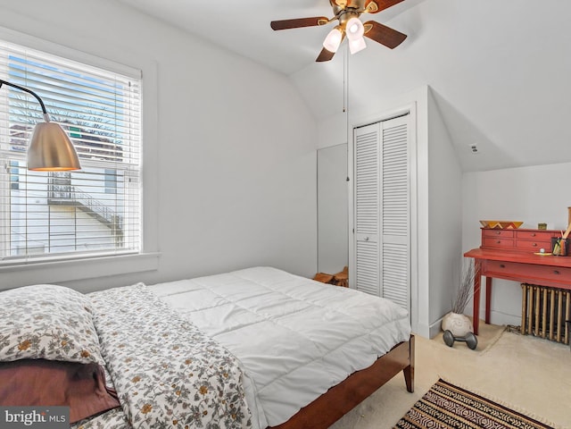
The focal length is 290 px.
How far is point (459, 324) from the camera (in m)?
2.557
